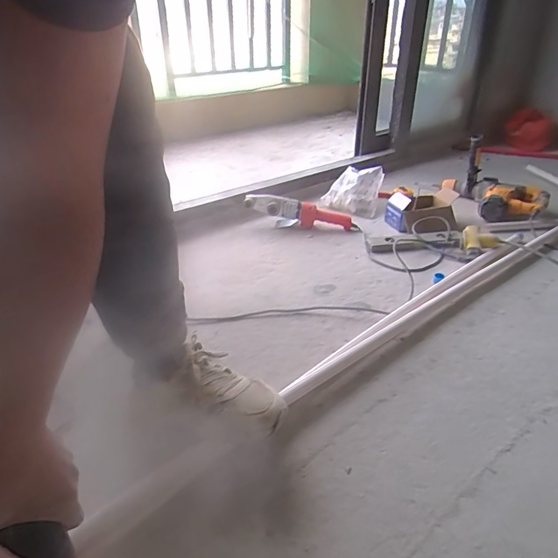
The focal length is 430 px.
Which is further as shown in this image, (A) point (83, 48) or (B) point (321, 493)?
(B) point (321, 493)

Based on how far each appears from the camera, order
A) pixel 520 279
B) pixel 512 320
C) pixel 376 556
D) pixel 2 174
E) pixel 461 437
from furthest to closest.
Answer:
pixel 520 279 > pixel 512 320 > pixel 461 437 > pixel 376 556 > pixel 2 174

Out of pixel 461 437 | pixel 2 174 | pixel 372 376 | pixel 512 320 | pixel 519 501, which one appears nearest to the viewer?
pixel 2 174

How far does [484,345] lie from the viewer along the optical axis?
872 mm

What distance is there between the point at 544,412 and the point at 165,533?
63.9 cm

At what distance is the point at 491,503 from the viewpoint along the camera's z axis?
598 millimetres

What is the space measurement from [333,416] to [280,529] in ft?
0.68

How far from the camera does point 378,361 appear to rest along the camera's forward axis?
2.765 ft

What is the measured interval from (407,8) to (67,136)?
1.71 metres

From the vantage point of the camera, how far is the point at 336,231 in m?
1.30

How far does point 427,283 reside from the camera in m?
1.06

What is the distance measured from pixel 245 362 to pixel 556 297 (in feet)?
2.54

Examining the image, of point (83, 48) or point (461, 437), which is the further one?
point (461, 437)

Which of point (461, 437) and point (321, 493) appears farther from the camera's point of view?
point (461, 437)

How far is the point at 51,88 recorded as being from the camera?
27.6cm

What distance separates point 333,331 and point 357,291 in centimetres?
19.3

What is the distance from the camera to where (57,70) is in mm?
272

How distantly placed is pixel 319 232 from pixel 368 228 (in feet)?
0.50

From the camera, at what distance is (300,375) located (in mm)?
821

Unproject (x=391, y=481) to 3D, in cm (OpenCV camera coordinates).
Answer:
(16.6, 29.8, 62.6)

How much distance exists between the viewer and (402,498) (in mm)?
604

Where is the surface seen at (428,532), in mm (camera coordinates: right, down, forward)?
(199, 337, 564)

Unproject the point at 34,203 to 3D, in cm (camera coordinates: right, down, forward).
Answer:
(-17.7, -5.5, 31.0)
